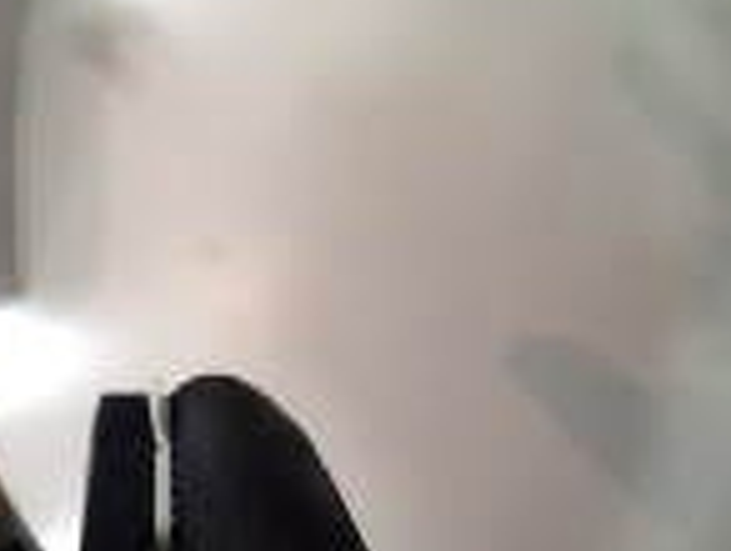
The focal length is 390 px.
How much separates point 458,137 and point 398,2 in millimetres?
51

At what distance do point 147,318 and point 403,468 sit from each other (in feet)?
0.374

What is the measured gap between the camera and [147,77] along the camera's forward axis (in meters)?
0.146

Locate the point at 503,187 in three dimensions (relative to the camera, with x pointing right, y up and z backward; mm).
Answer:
(40, 24, -117)

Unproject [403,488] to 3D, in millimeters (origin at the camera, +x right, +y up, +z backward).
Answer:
(17, -65, -120)

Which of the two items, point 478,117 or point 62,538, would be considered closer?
point 478,117

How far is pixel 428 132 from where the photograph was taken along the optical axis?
0.398ft

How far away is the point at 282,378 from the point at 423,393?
0.150 ft

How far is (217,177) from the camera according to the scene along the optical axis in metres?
0.137

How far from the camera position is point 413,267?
4.80 inches

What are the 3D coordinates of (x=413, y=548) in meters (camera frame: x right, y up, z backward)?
(0.024, -0.087, -0.119)

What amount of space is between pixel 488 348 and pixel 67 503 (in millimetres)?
237

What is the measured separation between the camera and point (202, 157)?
139 millimetres

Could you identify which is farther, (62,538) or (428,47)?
(62,538)

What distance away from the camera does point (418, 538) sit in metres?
0.119

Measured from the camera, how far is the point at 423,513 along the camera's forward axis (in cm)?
11.9

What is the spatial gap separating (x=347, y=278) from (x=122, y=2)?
0.604 feet

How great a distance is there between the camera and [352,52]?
0.413 ft

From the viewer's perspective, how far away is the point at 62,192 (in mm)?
160

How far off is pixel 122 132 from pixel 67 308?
0.097 metres
